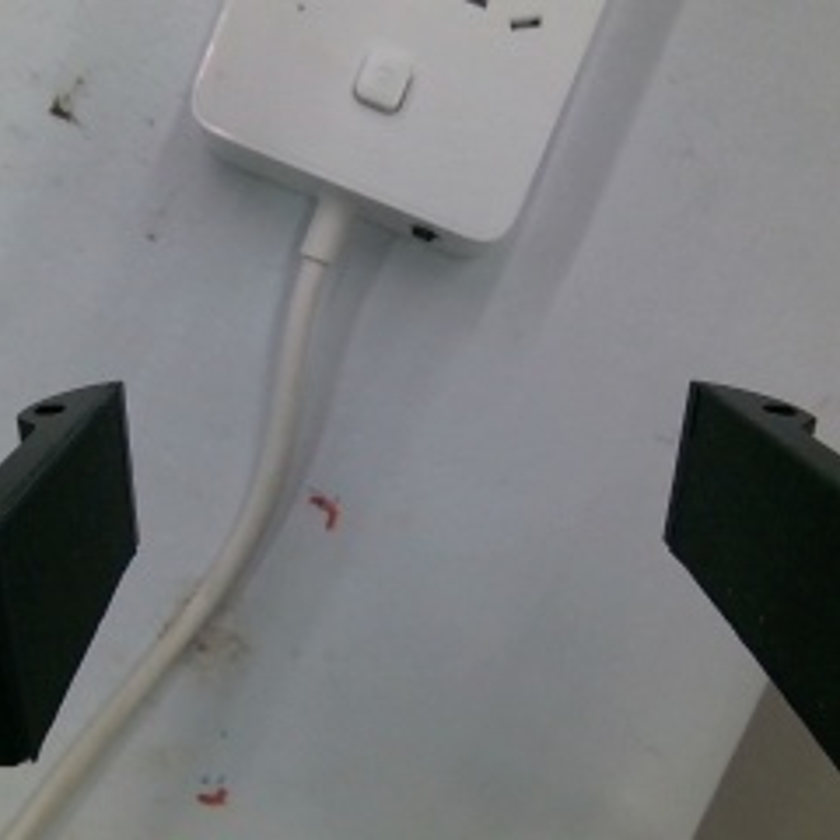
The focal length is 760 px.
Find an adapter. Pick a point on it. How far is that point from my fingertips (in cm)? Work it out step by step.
Where the fingertips would meet: at (401, 470), depth ~ 11.4 cm
Adapter: at (379, 99), depth ~ 18.4 cm
Forward = object depth - fingertip depth = 18.4 - 11.4 = 7.0 cm
Right of the fingertips ~ 0.1 cm
Down from the fingertips ~ -8.5 cm
Distance = sqrt(forward**2 + right**2 + down**2) = sqrt(7.0**2 + 0.1**2 + (-8.5)**2) = 11.0 cm
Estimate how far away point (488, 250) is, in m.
0.217
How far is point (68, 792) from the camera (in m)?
0.233
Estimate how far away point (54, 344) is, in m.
0.220
